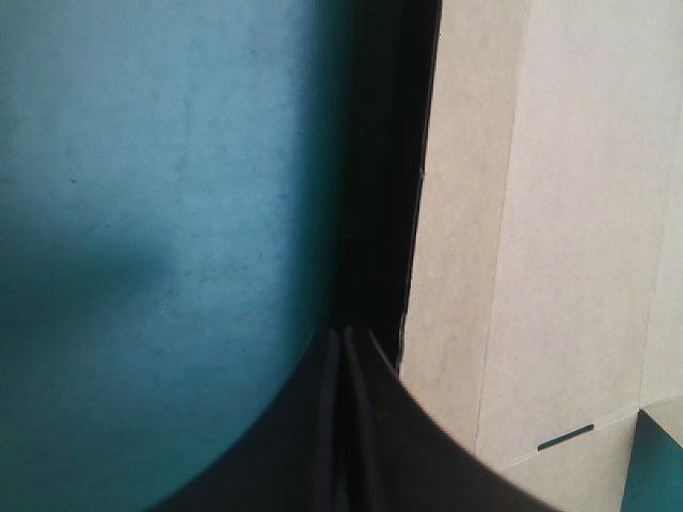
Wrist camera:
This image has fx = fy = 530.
Note to self: check how much farther the point at (597, 72) is from the camera than the point at (68, 157). I need it in cm. No need to be exact.
Answer: 15
Please report the distance between the lens and the point at (545, 80). I need it in cm. No need to be exact.
Answer: 27
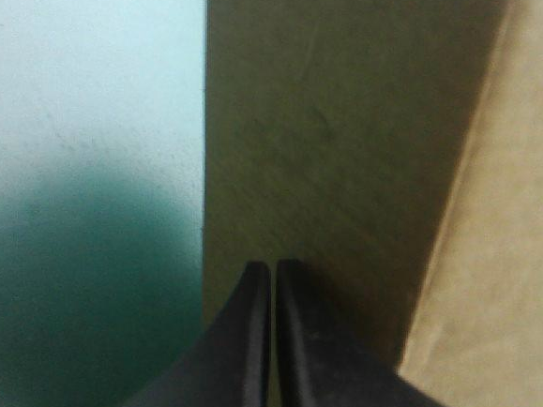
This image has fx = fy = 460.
Note to self: check how much farther the point at (137, 169) is from the camera than the point at (398, 214). I need it in cm. No need to be exact.
Answer: 30
Please report the distance between the lens and the point at (125, 363). I need it in cm. No need to be exact.
Answer: 33
